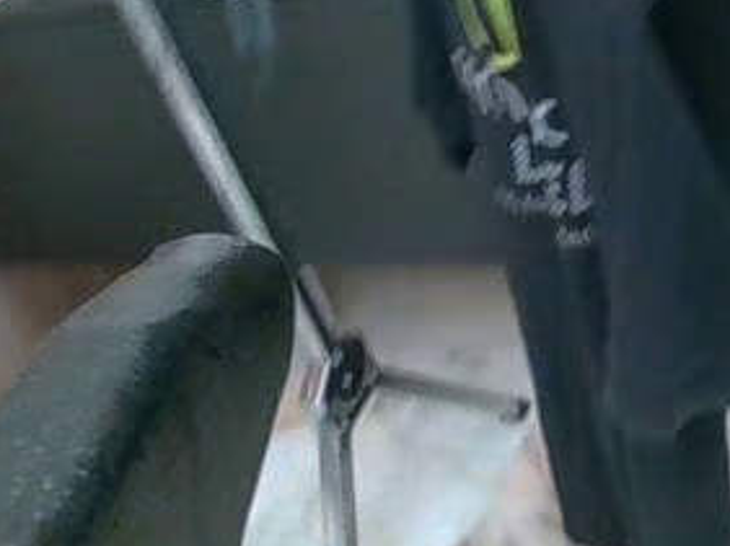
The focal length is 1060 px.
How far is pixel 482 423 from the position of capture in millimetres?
1201

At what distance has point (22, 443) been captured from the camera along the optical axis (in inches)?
2.76

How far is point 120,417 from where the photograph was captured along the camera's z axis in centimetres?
7.2

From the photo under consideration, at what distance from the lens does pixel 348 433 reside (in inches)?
35.37

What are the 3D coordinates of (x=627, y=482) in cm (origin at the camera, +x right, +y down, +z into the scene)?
(18.5, 14.8, 73.1)

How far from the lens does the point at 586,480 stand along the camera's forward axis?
2.783 ft

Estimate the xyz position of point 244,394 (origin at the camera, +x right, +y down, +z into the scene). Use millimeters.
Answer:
(-10, 10, 94)

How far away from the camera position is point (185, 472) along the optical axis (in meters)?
0.08

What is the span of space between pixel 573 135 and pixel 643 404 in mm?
150

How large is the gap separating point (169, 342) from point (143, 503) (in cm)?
1.2

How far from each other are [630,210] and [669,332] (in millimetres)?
68

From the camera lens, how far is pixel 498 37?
60.1 centimetres

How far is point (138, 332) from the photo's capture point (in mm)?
80

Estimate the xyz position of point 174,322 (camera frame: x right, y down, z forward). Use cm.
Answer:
(-1.4, 0.4, 8.2)

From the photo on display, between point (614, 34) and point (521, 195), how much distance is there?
217 mm

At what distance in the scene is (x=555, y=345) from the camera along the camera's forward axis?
0.76 metres
